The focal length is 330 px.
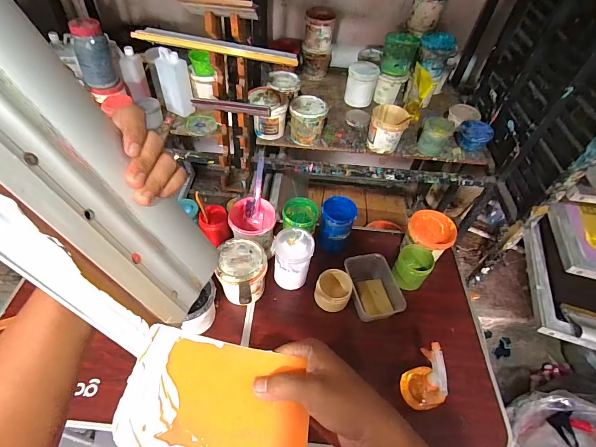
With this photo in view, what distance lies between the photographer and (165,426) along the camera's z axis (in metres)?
0.25

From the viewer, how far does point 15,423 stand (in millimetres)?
233

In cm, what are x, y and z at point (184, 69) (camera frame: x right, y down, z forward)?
(-38.1, -51.6, 110.6)

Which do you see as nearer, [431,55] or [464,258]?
[431,55]

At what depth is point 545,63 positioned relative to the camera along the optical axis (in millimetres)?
992

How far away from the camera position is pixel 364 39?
1424 mm

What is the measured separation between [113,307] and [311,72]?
136.3cm

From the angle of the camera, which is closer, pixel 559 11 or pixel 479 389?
pixel 479 389

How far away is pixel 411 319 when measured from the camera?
0.88 meters

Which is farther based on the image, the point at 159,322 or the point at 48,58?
the point at 159,322

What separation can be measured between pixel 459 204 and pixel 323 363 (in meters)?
1.55

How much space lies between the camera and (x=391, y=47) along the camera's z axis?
47.47 inches

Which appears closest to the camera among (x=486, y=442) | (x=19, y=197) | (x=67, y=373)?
(x=19, y=197)

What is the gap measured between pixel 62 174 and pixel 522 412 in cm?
145.8

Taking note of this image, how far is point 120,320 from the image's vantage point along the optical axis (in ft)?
0.85

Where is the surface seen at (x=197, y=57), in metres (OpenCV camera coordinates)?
(-0.351, -0.577, 1.149)

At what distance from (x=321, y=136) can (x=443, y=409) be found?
871 mm

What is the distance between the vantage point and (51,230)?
0.22 metres

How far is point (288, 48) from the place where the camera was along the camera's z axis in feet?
4.51

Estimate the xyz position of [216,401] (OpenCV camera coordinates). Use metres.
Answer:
(-0.067, 0.145, 0.270)

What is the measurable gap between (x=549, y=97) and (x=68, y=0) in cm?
174.5

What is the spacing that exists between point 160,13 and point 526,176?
150.7cm

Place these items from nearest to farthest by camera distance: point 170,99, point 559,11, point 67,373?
point 67,373
point 559,11
point 170,99
